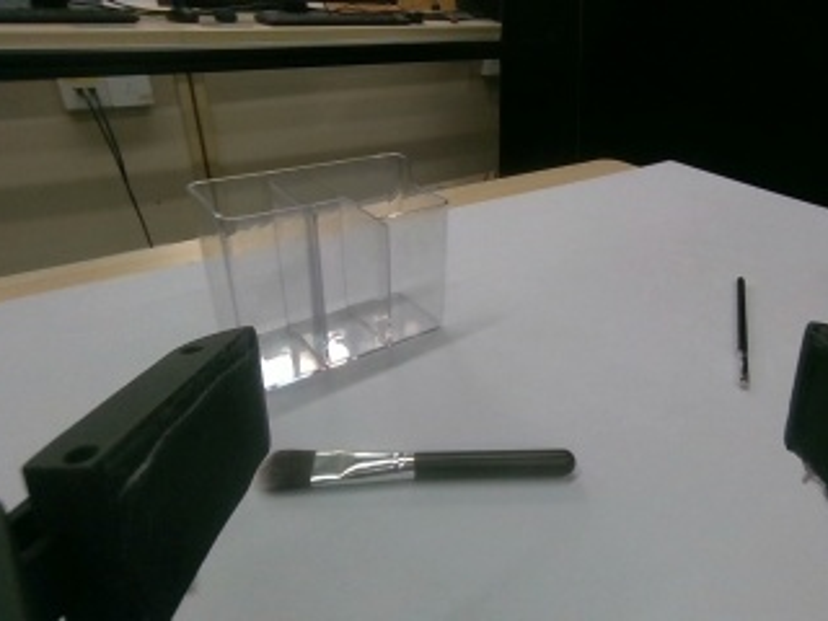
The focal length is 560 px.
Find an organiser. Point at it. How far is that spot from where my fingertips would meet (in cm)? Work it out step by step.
Where the fingertips would meet: at (519, 347), depth ≈ 11.4 cm
Organiser: at (324, 236), depth ≈ 28.4 cm
Ahead = object depth - fingertip depth = 28.4 - 11.4 = 17.0 cm
Right of the fingertips ≈ -8.4 cm
Down from the fingertips ≈ -4.5 cm
Distance = √(ahead² + right² + down²) = √(17.0² + (-8.4)² + (-4.5)²) = 19.5 cm
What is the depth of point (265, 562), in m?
0.217
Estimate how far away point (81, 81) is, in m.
1.165
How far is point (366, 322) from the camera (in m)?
0.325
